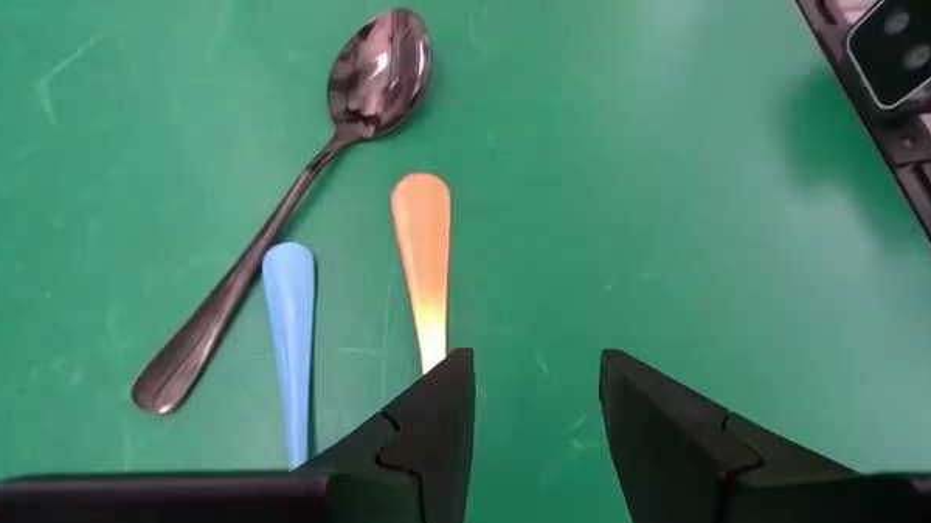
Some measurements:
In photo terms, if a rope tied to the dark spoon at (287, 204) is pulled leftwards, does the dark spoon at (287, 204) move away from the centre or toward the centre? away from the centre
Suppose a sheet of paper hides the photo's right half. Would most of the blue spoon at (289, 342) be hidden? no
